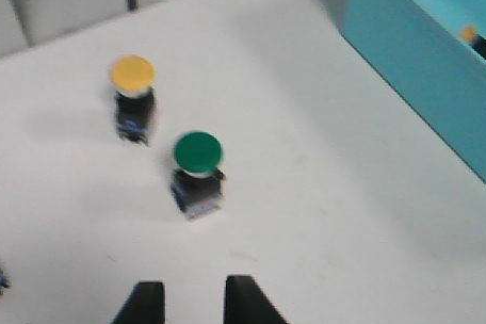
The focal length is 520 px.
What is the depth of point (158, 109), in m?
0.523
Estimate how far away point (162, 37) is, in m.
0.574
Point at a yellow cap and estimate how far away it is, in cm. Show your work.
Position in the image: (131, 73)
Edge pixels: (110, 73), (154, 73)
Span in the image = 154 − 110 = 44 px
Actual span ≈ 3.7 cm
Distance from the camera = focal length × actual span / span in the image = 520 × 3.7 / 44 = 43.7 cm
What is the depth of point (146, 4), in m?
0.603
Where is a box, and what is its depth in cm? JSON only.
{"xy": [397, 30], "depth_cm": 49.9}
